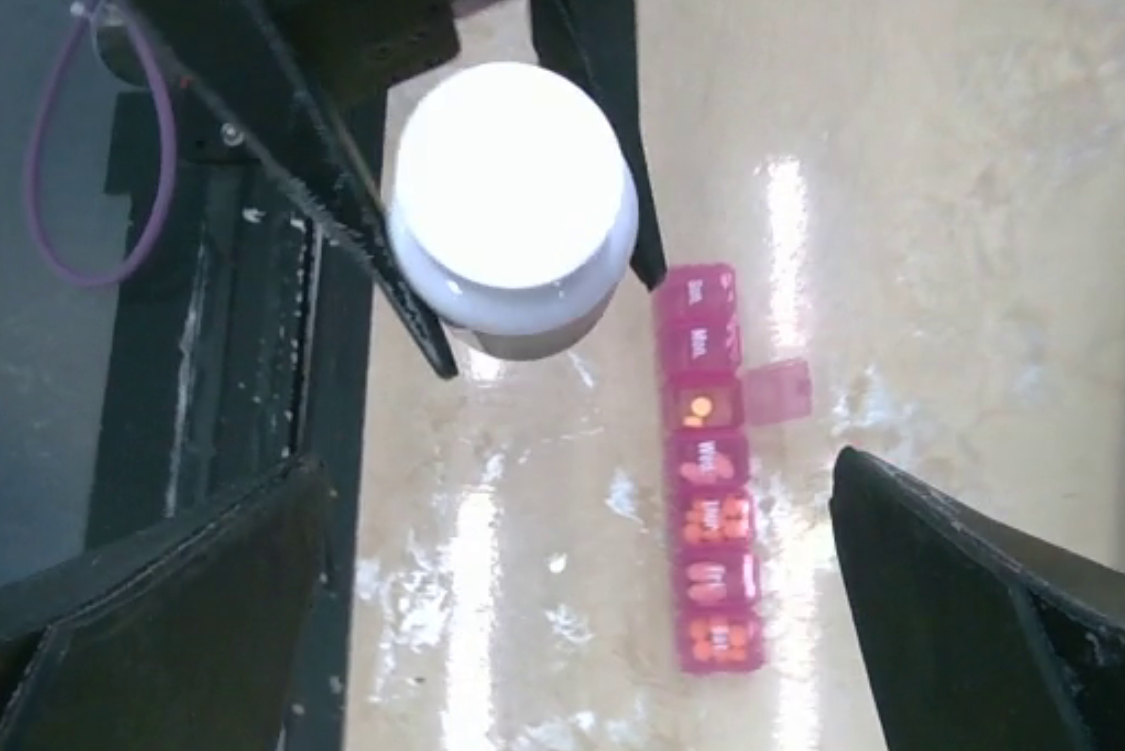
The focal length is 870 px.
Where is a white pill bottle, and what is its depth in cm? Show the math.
Location: (511, 210)
Opposite edges: (418, 105), (606, 303)
Size in the image = sqrt((606 - 418)**2 + (303 - 105)**2) = 273 px
Actual size ~ 4.8 cm
Depth = focal length * actual size / size in the image = 870 * 4.8 / 273 = 15.3 cm
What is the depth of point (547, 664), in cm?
43.4
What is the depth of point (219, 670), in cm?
10.6
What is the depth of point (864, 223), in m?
0.46
